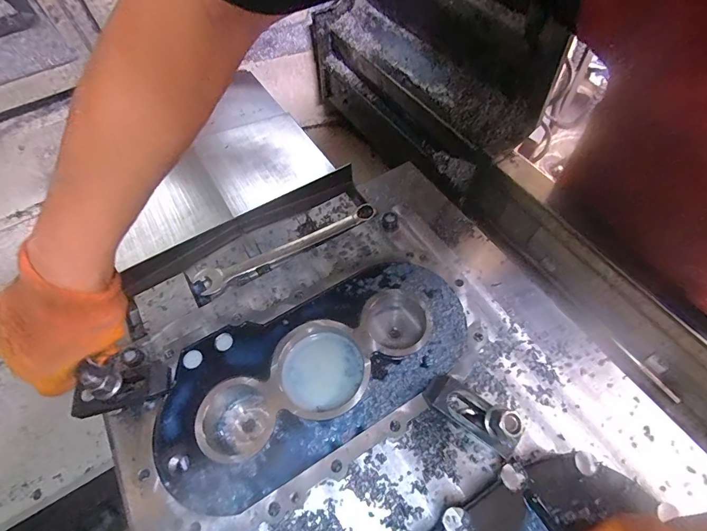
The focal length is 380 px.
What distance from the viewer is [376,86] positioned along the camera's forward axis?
1012 mm

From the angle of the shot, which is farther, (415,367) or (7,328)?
(415,367)

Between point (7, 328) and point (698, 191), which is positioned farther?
point (698, 191)

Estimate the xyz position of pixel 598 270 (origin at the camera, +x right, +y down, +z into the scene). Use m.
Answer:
(0.444, 0.009, 0.682)

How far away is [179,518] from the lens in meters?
0.366

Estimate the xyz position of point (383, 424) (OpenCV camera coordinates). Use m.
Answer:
(0.032, 0.169, 0.401)

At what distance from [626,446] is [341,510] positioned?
0.338 meters

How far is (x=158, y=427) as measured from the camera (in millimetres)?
412

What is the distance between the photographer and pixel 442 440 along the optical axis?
428 millimetres

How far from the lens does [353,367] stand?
45.7cm

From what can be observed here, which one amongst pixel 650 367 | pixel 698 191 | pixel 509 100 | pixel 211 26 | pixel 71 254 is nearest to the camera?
pixel 211 26

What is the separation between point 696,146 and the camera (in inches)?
12.14

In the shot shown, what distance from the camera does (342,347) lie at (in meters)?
0.472

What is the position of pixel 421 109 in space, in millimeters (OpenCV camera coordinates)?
(164, -377, 914)

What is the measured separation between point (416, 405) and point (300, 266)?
256mm

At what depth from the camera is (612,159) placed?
42.2 cm

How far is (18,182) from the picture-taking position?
3.799 ft

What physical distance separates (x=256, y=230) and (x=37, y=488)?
0.851m

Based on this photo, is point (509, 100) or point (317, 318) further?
point (509, 100)

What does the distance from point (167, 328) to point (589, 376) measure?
564mm

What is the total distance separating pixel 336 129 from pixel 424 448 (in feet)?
3.883

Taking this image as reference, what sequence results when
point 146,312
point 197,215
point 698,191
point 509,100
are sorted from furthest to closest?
point 197,215 > point 509,100 > point 146,312 > point 698,191

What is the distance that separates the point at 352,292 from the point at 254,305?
0.143 m
